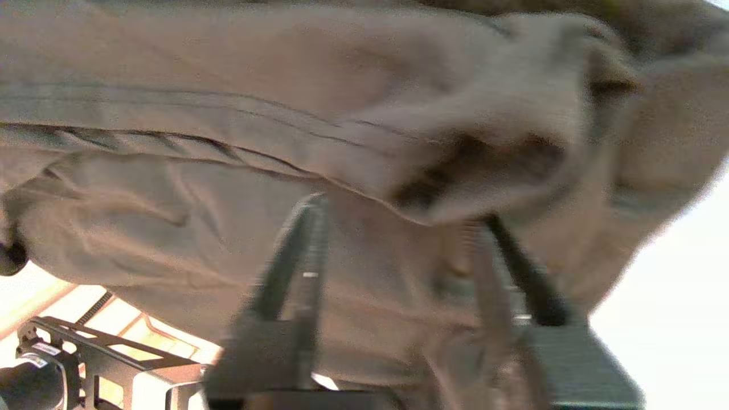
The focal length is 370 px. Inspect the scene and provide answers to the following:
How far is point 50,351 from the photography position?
0.440 metres

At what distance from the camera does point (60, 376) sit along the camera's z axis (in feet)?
1.431

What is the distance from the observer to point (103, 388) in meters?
0.445

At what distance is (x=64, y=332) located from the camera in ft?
1.467

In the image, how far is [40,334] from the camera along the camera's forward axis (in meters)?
0.454
